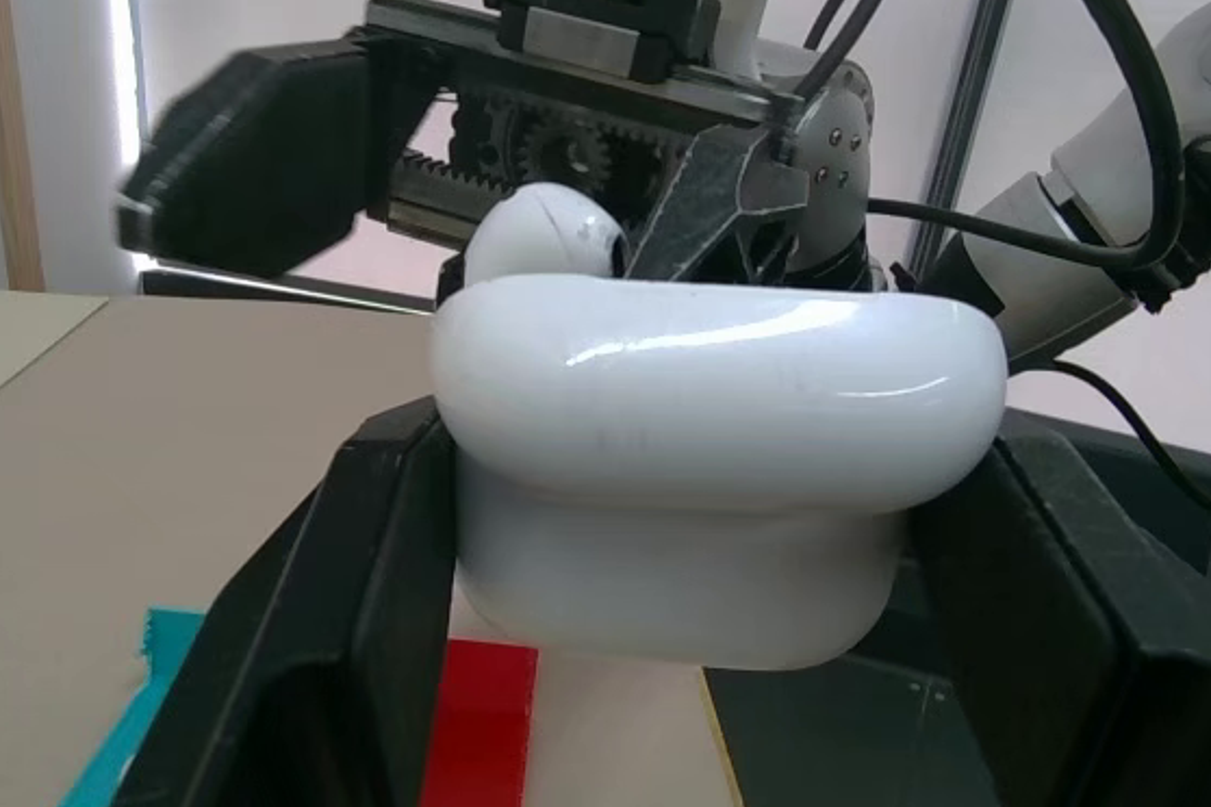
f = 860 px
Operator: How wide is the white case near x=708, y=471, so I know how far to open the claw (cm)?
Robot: 5 cm
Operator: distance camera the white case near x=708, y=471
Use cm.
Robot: 8 cm
